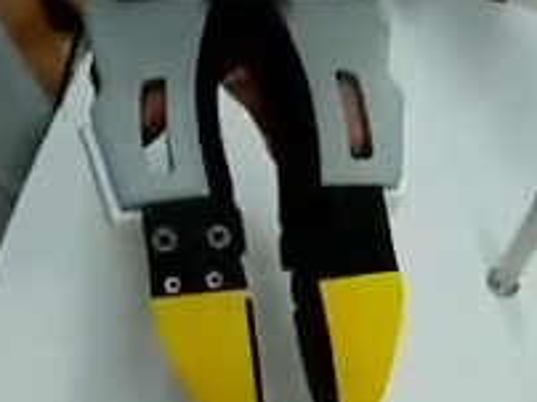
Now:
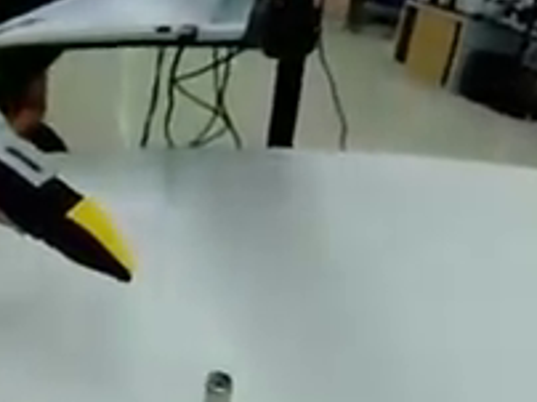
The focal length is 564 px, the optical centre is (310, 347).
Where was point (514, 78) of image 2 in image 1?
out of view
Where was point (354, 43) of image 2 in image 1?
out of view
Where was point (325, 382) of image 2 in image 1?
out of view
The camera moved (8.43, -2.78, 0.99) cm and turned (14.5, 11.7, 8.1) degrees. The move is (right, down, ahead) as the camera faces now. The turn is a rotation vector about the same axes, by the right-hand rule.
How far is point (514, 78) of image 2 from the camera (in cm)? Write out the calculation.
Match in image 1: out of view, so can't triangulate
Depth by eye: about 446.9 cm
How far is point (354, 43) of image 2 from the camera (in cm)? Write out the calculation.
Match in image 1: out of view, so can't triangulate
Depth by eye: about 519.1 cm
